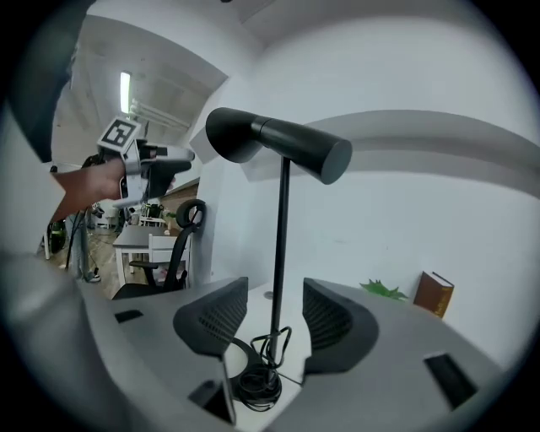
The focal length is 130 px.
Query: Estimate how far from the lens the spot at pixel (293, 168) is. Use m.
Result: 0.620 m
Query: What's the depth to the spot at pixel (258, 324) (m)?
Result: 0.383 m
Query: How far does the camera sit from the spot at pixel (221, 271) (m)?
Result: 0.692 m
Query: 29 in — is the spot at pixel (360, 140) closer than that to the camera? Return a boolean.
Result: true
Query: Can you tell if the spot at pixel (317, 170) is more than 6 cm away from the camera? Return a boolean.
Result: true
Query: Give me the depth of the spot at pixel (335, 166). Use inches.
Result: 4.1 in
